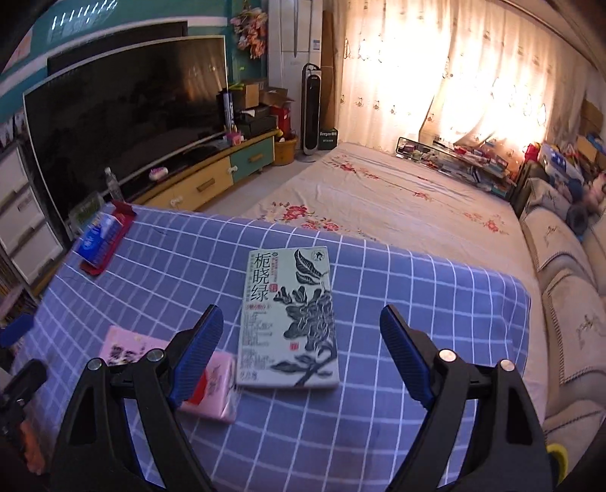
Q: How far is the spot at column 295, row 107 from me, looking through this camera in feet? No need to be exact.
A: Its depth is about 6 ft.
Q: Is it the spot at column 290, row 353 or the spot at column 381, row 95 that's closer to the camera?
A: The spot at column 290, row 353 is closer to the camera.
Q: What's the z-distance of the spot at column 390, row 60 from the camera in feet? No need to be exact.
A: 5 ft from the camera.
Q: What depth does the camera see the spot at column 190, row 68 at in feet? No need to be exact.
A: Approximately 4 ft.
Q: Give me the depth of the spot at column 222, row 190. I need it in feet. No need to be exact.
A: Approximately 5 ft.
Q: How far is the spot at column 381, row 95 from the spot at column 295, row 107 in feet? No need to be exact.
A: Close to 3 ft.
